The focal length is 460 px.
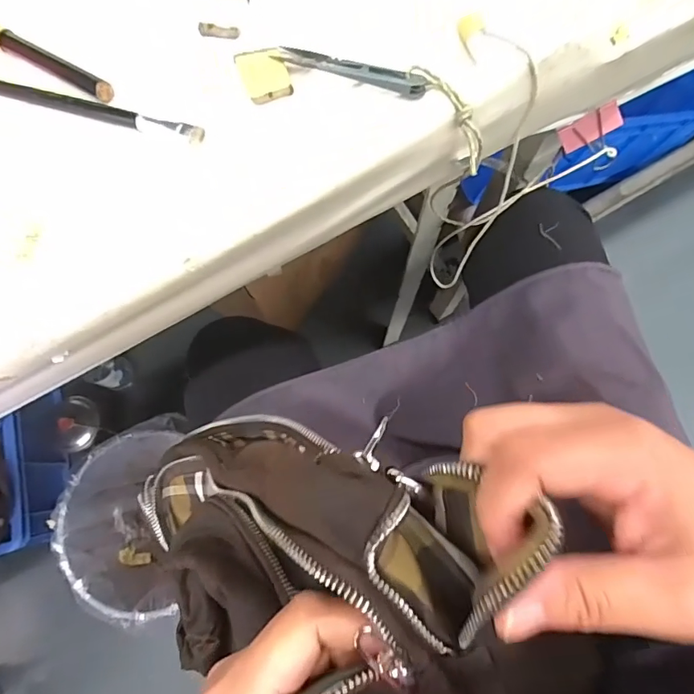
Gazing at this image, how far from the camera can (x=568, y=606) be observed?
0.144m

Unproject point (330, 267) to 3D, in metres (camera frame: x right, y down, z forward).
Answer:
(-0.036, -0.171, 1.007)

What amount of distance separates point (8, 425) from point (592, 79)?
1010 mm

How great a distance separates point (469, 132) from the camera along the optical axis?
300mm

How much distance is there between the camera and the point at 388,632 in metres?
0.159

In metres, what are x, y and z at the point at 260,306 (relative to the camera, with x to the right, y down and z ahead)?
(-0.144, -0.068, 0.775)

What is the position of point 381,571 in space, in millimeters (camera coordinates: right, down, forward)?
(11, 75, 155)

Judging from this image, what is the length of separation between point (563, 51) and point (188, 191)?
26.0 cm

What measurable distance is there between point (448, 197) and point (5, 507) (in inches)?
34.20

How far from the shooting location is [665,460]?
0.490 feet

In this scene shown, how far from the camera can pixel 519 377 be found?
40.8 cm

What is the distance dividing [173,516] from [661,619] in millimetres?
279

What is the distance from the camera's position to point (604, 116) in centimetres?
42.1

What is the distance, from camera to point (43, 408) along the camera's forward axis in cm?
100.6

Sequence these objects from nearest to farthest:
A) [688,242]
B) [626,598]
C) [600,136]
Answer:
[626,598] < [600,136] < [688,242]

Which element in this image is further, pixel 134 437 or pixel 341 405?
pixel 134 437

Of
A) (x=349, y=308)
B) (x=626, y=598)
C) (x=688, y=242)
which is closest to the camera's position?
(x=626, y=598)

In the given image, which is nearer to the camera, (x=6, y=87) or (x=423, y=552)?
(x=423, y=552)

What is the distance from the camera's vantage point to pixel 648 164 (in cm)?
109.8

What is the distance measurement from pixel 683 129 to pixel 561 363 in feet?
3.287

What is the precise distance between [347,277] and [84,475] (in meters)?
0.650

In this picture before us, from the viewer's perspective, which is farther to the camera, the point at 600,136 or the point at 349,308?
the point at 349,308

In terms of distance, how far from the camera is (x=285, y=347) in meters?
0.562
